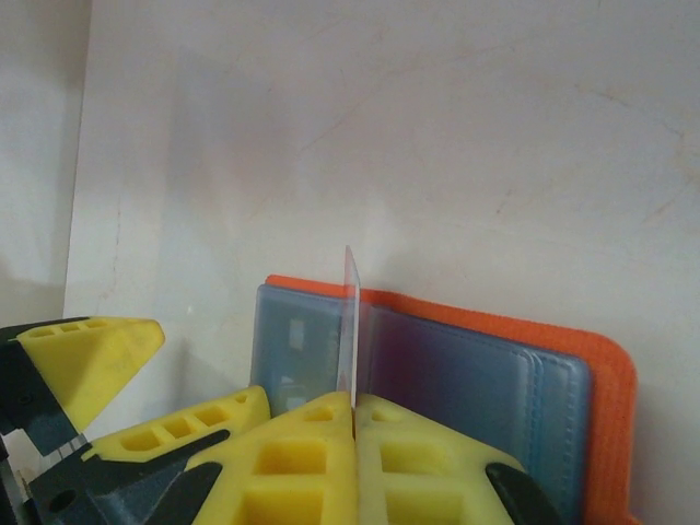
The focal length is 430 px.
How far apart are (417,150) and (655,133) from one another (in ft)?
0.21

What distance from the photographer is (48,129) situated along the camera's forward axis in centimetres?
53.4

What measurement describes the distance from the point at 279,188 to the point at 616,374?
0.14 meters

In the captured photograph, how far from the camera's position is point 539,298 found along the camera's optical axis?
104mm

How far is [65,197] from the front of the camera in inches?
21.81

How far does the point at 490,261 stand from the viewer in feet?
0.37

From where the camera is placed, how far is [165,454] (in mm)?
121

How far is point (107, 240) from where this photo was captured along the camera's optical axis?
1.278ft

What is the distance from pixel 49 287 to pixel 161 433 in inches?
21.17

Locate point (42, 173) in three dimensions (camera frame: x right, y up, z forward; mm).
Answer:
(-385, 112, 535)

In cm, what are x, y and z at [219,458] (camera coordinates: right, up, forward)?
(-2.0, -3.0, 6.6)

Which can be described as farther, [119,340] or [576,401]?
[119,340]

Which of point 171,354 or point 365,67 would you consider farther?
point 171,354

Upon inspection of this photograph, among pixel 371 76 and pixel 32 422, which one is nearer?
pixel 371 76

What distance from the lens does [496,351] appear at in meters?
0.10

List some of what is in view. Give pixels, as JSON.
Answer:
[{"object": "thin pale credit card", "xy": [350, 317]}]

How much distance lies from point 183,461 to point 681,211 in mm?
135

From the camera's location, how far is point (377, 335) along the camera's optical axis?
13.4 centimetres
